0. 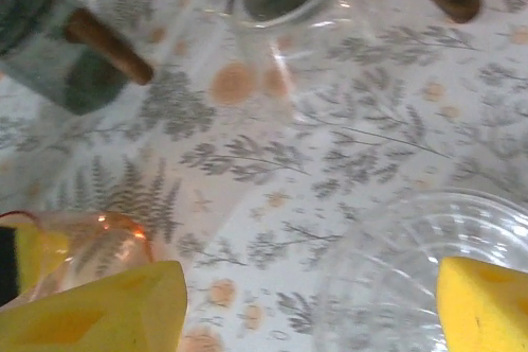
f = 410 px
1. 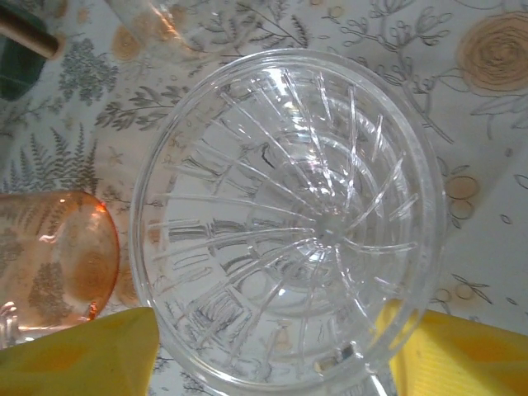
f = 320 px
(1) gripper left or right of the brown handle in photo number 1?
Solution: Right.
